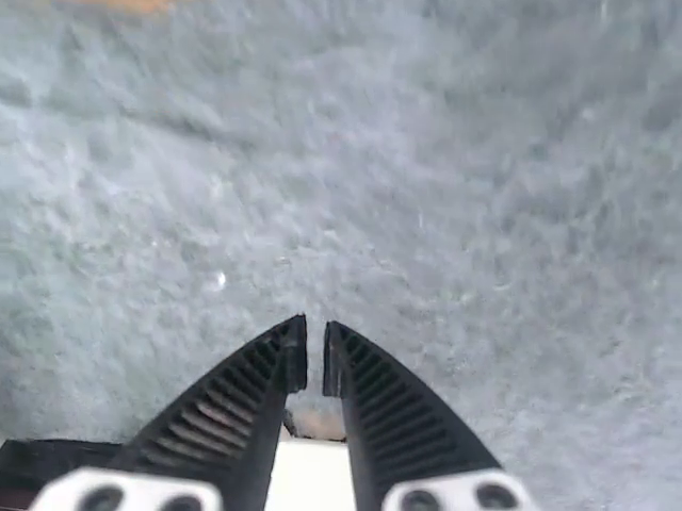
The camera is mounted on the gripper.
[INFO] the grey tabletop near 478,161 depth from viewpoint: 183 mm
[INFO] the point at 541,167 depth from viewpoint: 183 mm
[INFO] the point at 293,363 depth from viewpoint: 110 mm
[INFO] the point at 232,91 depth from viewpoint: 175 mm
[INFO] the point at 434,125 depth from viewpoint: 178 mm
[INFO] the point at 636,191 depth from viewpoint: 186 mm
